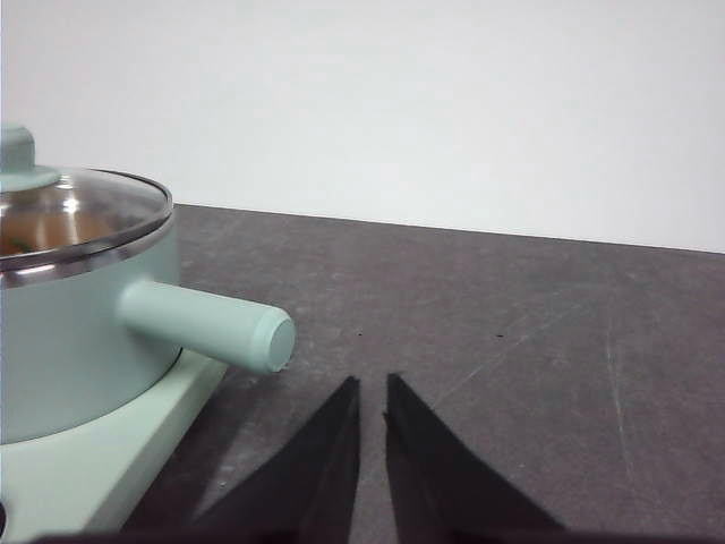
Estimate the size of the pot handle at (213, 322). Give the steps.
Real size ≈ 8.7 cm
Endpoints: (122, 293), (291, 348)
Size in pixels = √((291 − 122)² + (348 − 293)²) = 178 px
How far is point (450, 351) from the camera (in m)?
0.439
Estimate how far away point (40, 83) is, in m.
0.741
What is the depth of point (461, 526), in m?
0.066
